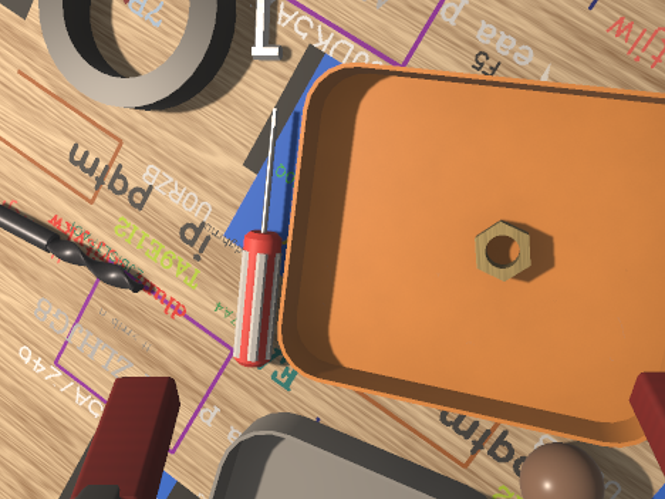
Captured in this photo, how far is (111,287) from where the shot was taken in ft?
1.312

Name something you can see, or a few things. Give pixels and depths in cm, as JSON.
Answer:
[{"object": "screwdriver", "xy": [259, 282], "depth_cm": 35.0}, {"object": "tray", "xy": [465, 172], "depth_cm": 33.2}, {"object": "nut", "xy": [496, 267], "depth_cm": 32.0}, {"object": "ball", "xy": [561, 476], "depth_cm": 30.6}, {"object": "hex key", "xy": [263, 30], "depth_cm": 34.6}]

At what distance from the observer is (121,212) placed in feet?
1.283

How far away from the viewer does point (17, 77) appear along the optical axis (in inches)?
15.67

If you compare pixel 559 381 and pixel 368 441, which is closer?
pixel 559 381

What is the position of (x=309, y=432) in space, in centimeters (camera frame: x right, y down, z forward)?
(-1.3, 10.1, 35.9)

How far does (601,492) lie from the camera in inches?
12.15

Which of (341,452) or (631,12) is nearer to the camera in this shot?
(631,12)

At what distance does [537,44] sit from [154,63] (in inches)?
8.21

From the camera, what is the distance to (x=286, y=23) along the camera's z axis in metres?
0.350

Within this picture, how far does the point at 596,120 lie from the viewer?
1.024 feet

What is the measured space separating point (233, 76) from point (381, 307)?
151mm

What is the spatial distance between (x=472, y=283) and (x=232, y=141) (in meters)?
0.153

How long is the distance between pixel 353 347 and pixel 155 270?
12.7 cm

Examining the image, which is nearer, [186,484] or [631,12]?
[631,12]

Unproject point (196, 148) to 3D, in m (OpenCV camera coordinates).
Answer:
(-0.077, -0.057, 0.373)

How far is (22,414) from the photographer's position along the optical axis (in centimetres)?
43.1

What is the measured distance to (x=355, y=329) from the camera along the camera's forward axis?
0.358 metres
